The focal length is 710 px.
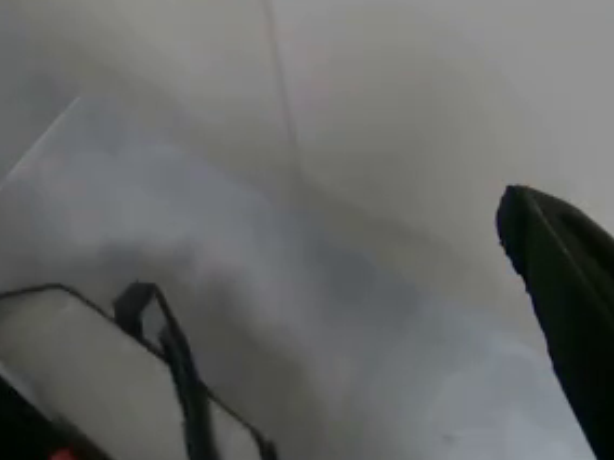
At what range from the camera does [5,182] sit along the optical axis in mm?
922

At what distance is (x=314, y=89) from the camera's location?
472 millimetres

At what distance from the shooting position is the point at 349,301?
2.681 ft

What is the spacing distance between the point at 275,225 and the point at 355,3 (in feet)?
1.678

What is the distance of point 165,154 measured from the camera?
0.922 metres

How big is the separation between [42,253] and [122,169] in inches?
6.13

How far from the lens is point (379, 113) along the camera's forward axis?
0.449 m

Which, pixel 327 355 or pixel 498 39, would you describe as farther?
pixel 327 355

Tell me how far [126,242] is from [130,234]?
0.50 inches

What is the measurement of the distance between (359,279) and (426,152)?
1.243 feet

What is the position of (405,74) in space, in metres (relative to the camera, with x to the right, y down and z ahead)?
(0.052, -0.085, 0.399)

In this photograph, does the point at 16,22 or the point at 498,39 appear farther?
the point at 16,22

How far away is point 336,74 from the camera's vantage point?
1.441 feet

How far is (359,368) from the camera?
788 mm

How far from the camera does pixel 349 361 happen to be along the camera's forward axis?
0.793 m

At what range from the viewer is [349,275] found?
826 millimetres

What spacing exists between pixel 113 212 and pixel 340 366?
35.4cm

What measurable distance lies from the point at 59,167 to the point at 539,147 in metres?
0.723

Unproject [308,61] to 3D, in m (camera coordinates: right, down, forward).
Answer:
(0.000, -0.105, 0.445)

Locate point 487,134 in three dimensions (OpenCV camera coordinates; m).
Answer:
(0.095, -0.052, 0.404)
